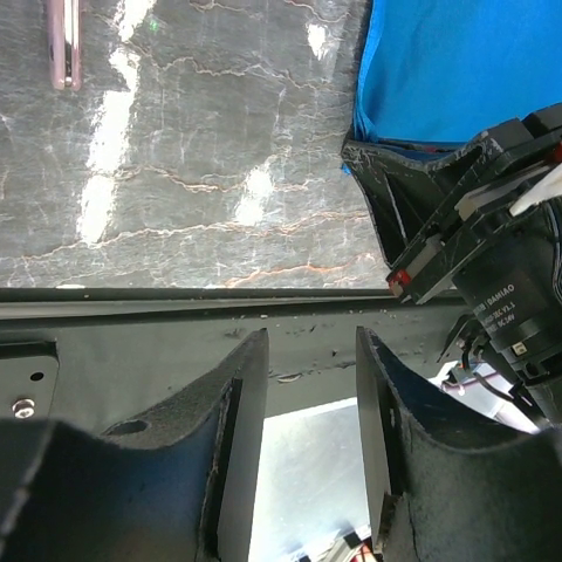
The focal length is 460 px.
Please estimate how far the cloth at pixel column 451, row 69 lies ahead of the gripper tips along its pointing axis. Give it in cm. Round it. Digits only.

20

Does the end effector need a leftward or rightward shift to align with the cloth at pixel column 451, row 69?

right

